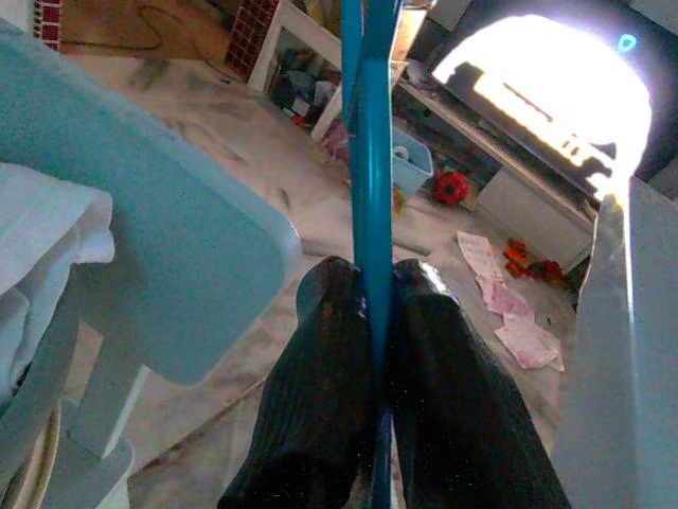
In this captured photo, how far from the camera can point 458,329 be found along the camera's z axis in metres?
0.068

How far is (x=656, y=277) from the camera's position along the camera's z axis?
0.301 metres

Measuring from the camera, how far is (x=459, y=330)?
0.223ft

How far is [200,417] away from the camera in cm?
84.3

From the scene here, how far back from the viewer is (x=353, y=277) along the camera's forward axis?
0.082m

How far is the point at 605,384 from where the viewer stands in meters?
0.188

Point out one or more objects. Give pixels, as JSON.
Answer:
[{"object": "window", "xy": [551, 90]}]

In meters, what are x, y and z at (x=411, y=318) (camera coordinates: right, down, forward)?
(0.013, 0.011, 0.072)

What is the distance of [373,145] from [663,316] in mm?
252

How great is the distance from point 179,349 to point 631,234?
1.318ft

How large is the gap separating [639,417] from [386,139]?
152 mm

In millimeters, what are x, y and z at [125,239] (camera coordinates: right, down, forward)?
(-161, -9, 324)

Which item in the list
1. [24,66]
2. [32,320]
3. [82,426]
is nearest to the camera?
[32,320]

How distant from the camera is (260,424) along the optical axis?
2.43 inches

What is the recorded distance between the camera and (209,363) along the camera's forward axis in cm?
34.9

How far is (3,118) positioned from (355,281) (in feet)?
1.196

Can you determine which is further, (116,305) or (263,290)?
(116,305)

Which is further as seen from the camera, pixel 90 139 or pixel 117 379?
pixel 117 379
